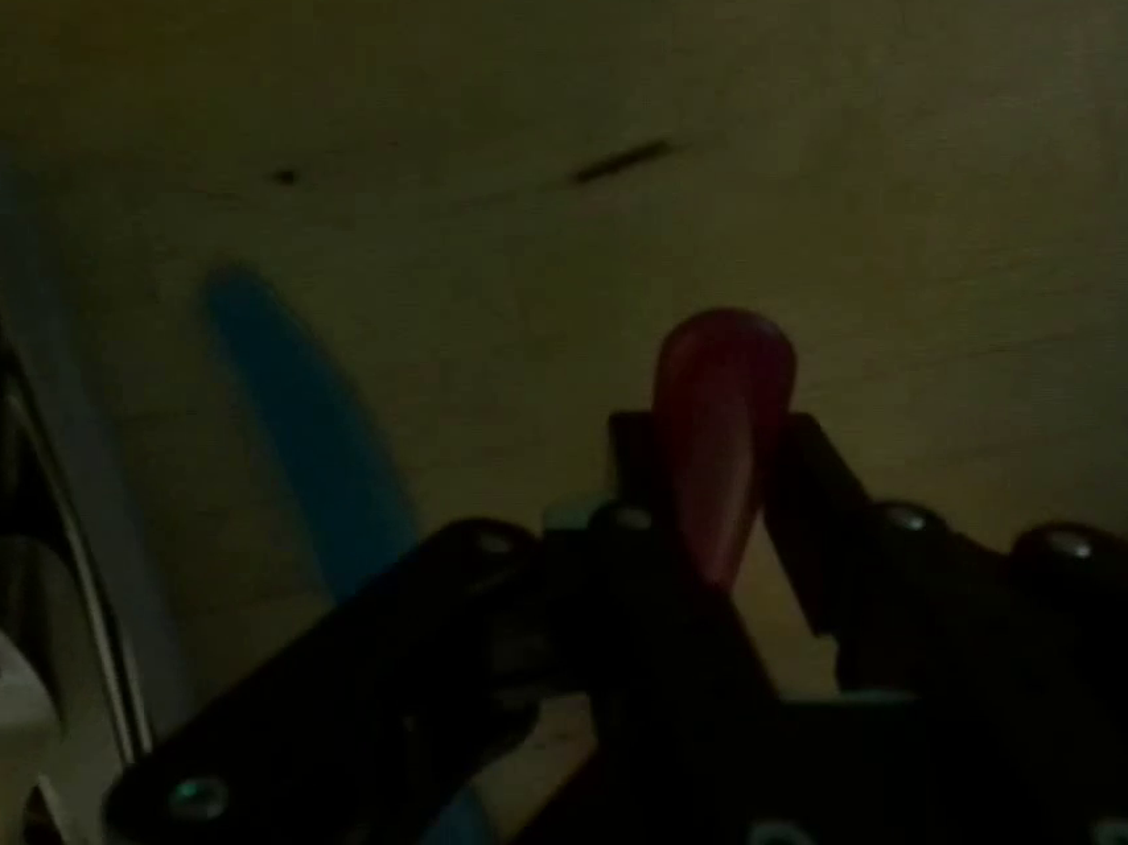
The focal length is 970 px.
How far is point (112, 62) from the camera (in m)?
0.179
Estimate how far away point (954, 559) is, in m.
0.117
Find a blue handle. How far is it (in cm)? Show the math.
Position in the image: (300, 425)
Edge pixels: (269, 441), (358, 401)
Size in pixels = √((358 − 269)² + (441 − 401)²) = 98 px
True size ≈ 2.1 cm
Depth = focal length × true size ÷ size in pixels = 970 × 2.1 ÷ 98 = 20.8 cm
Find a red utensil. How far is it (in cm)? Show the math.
Position in the image: (716, 479)
Edge pixels: (656, 434), (772, 460)
Size in pixels = √((772 − 656)² + (460 − 434)²) = 119 px
True size ≈ 2.0 cm
Depth = focal length × true size ÷ size in pixels = 970 × 2.0 ÷ 119 = 16.3 cm
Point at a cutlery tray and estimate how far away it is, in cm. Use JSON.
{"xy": [89, 466], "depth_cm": 15.8}
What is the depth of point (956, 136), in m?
0.202
